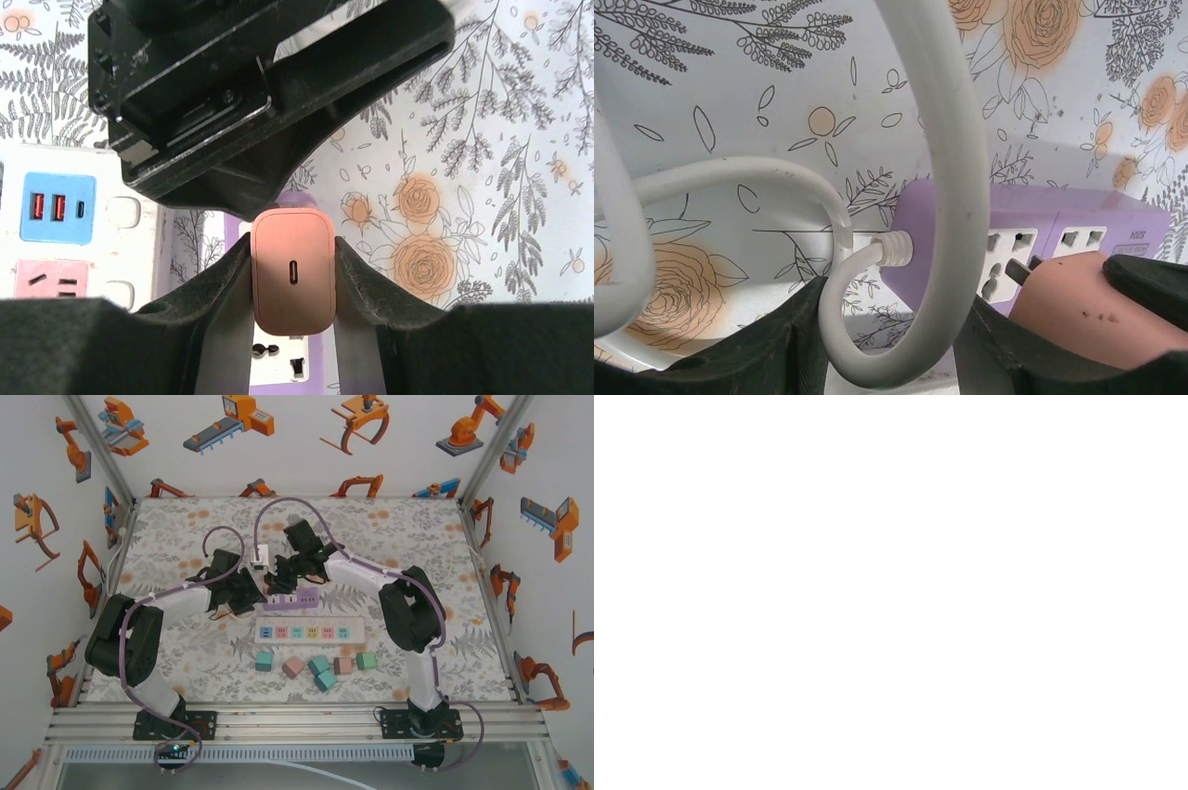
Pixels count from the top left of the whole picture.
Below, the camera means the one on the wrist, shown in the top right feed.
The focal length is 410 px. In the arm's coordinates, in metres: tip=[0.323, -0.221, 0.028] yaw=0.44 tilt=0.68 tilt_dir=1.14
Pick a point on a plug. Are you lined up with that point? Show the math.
Plug: pixel (1079, 309)
Where the gripper would land if lowered straight down: (875, 275)
Error right in the image ≈ 0.019 m
Error up in the image ≈ 0.020 m, after correcting for the viewing angle (in raw pixels, the point is below the landing spot)
Image right, in the arm's axes = (cos(yaw), sin(yaw)) = (cos(0.44), sin(0.44)) = (0.905, 0.426)
Image up, in the arm's axes = (-sin(yaw), cos(yaw)) = (-0.426, 0.905)
Move = error right · image right + error up · image up = 0.019 · (0.905, 0.426) + 0.020 · (-0.426, 0.905) = (0.009, 0.026) m
Goal = tip + move = (0.323, -0.221) + (0.009, 0.026) = (0.332, -0.195) m
Distance to move = √(0.009² + 0.026²) = 0.028 m
Lined up (within 0.02 m)? 0.028 ≥ 0.02, so no
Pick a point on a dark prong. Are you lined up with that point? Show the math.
Dark prong: pixel (1016, 269)
Where the gripper would land if lowered straight down: (875, 275)
Error right in the image ≈ 0.039 m
Error up in the image ≈ 0.006 m
Image right, in the arm's axes = (cos(yaw), sin(yaw)) = (cos(0.44), sin(0.44)) = (0.905, 0.426)
Image up, in the arm's axes = (-sin(yaw), cos(yaw)) = (-0.426, 0.905)
Move = error right · image right + error up · image up = 0.039 · (0.905, 0.426) + 0.006 · (-0.426, 0.905) = (0.033, 0.022) m
Goal = tip + move = (0.323, -0.221) + (0.033, 0.022) = (0.356, -0.199) m
Distance to move = √(0.033² + 0.022²) = 0.040 m
Lined up (within 0.02 m)? 0.040 ≥ 0.02, so no
